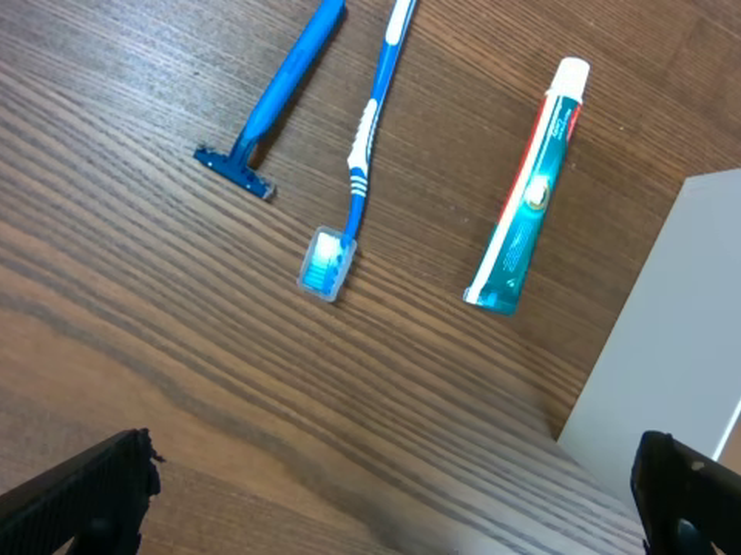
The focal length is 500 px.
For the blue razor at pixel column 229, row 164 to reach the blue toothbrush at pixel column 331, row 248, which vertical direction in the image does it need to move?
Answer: down
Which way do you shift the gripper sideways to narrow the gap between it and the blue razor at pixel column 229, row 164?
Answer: left
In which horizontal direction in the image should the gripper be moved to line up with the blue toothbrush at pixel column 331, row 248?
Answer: left
